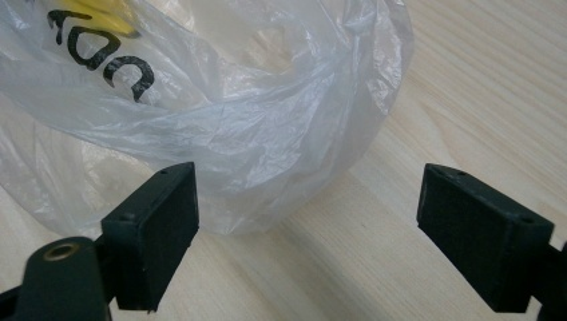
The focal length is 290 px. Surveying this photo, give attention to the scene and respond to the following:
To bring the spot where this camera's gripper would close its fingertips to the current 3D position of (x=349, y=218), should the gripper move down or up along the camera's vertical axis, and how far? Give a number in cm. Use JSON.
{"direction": "down", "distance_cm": 2.4}

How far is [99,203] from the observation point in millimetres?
162

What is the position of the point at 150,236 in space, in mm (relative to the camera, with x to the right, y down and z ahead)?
(-30, 17, 67)

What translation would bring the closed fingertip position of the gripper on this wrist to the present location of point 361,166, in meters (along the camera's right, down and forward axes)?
(0.039, -0.005, 0.064)

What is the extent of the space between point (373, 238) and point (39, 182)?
0.626 ft

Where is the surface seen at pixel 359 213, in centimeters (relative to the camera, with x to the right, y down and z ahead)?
(4.4, 3.0, 16.6)

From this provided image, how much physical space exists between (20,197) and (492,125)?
0.290m

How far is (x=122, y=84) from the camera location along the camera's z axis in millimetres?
123

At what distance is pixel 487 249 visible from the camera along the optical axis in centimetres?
7.0

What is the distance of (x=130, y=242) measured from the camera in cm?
6.3

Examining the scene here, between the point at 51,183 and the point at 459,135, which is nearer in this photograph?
the point at 51,183

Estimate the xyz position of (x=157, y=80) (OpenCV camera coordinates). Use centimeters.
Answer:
(-5.4, -3.5, 12.6)

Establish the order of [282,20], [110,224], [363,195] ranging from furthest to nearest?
[282,20] > [363,195] > [110,224]

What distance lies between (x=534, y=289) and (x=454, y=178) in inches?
1.20

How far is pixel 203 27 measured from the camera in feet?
0.681

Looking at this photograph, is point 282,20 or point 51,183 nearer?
point 51,183

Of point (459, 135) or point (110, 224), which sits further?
point (459, 135)

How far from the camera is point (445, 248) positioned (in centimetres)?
8.5

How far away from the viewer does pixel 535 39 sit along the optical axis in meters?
0.213

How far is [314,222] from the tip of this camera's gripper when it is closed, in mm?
59

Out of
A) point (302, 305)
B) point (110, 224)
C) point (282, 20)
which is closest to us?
point (110, 224)

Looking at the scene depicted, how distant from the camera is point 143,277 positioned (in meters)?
0.066

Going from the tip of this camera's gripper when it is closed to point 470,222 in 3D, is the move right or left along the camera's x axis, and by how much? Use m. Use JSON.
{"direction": "right", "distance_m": 0.040}

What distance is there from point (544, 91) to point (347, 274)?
0.187 meters

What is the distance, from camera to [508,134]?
18.7 cm

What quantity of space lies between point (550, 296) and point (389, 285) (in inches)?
3.87

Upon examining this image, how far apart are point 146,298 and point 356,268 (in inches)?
4.60
